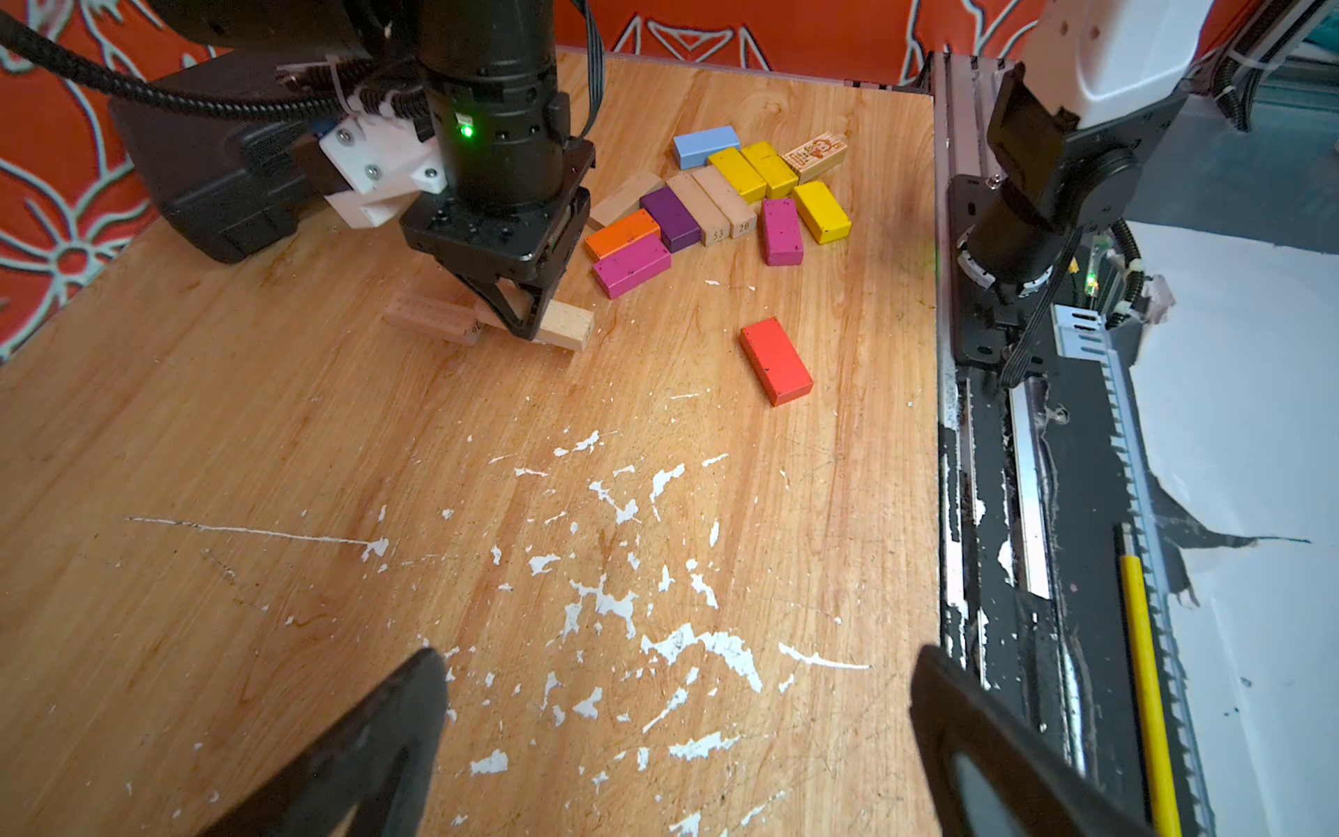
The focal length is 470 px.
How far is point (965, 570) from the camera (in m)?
0.291
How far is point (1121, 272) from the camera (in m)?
0.389
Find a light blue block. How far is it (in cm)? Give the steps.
Location: (694, 146)
Opposite edges: (677, 154), (739, 140)
Size in the image = √((739 − 677)² + (154 − 140)²) = 64 px
True size ≈ 6.3 cm
Distance from the camera = focal length × true size / size in the image = 470 × 6.3 / 64 = 46.3 cm
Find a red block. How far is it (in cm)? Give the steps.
Location: (769, 350)
Opposite edges: (756, 323), (795, 398)
Size in the image = √((795 − 756)² + (398 − 323)²) = 85 px
True size ≈ 6.2 cm
Distance from the camera = focal length × true size / size in the image = 470 × 6.2 / 85 = 34.3 cm
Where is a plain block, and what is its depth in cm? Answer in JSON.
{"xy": [681, 234], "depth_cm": 40.1}
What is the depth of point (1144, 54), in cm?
23.9
